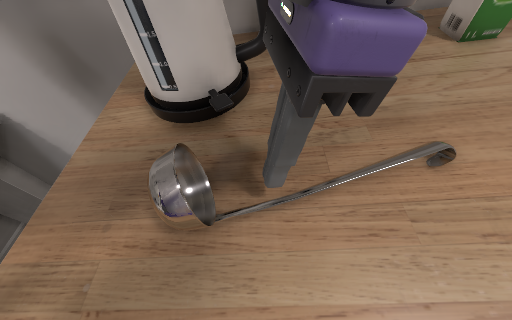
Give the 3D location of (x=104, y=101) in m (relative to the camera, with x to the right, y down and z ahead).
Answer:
(-0.477, -0.184, 0.660)

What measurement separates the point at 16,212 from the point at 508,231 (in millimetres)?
1764

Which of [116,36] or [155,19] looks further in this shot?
[116,36]

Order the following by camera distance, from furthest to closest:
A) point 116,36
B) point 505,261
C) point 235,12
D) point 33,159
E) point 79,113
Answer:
point 33,159 > point 79,113 > point 116,36 > point 235,12 > point 505,261

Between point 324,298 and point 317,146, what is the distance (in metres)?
0.164

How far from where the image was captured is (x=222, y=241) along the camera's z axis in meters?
0.209

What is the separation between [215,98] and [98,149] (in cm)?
19.3

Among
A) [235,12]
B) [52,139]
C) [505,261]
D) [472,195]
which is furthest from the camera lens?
[52,139]

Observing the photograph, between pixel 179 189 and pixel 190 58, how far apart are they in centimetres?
18.5

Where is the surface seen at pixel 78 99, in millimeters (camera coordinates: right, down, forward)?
(-552, -188, 652)

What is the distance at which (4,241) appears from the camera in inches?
44.48

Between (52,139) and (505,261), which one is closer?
(505,261)

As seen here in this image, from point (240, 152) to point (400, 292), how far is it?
0.210 meters

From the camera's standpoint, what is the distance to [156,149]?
29.8 cm

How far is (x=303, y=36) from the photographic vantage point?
0.081m

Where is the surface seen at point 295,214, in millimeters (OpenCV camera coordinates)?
(41, 57, 218)

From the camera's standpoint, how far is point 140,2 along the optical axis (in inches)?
8.64

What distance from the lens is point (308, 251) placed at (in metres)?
0.195

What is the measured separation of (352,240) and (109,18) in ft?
2.132

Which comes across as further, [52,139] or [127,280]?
[52,139]

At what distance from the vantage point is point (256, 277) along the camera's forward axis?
187 millimetres

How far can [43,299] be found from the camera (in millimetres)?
195

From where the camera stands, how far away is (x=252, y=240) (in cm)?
20.7
